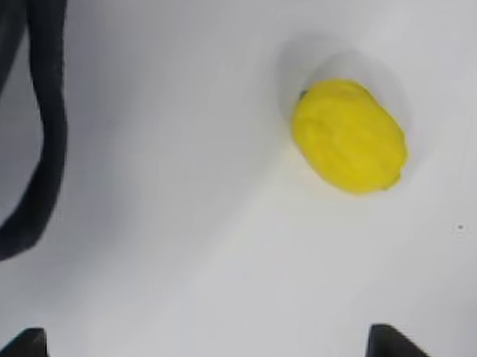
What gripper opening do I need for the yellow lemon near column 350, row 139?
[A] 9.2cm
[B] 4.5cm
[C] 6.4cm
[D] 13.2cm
B
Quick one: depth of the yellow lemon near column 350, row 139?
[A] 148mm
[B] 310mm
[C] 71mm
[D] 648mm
B
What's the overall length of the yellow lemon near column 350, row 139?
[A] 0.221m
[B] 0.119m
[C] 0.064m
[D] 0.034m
C
